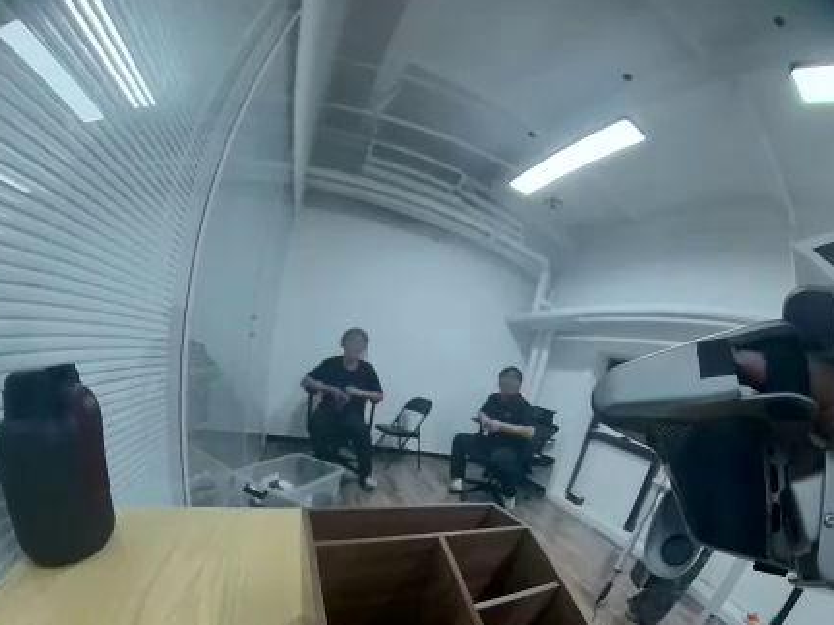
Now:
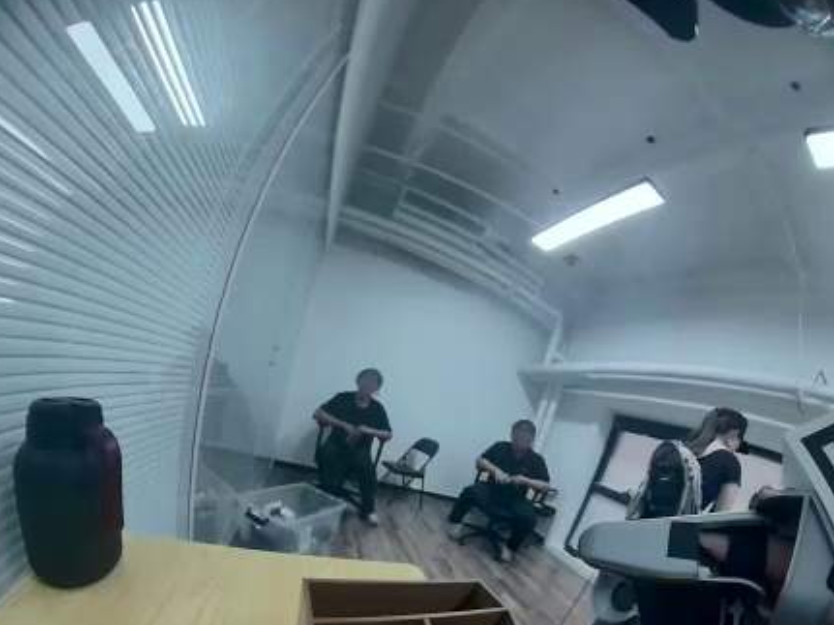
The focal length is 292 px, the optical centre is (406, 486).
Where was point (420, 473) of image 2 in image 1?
[415, 432]
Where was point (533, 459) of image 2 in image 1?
[523, 406]
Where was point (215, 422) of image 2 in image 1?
[201, 403]
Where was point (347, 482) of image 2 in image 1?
[342, 449]
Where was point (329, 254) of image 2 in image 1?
[300, 217]
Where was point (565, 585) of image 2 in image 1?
[570, 533]
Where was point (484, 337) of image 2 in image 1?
[469, 289]
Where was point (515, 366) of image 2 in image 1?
[503, 316]
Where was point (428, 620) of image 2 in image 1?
[444, 538]
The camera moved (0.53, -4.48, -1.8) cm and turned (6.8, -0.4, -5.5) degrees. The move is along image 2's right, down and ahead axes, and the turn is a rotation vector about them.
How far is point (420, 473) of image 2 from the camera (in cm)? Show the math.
Match in image 1: (415, 432)
Lens distortion: small
With the camera's turn undone = (415, 432) rotated by (-6.8, 0.4, 5.5) degrees = (420, 468)
Shift in y = 468 - 473 = -5 px, too small to triangulate
Depth: about 307.2 cm
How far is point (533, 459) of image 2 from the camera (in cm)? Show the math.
Match in image 1: (523, 406)
Lens distortion: small
With the camera's turn undone = (523, 406) rotated by (-6.8, 0.4, 5.5) degrees = (528, 453)
Shift in y = 453 - 459 = -6 px, too small to triangulate
Depth: about 246.3 cm
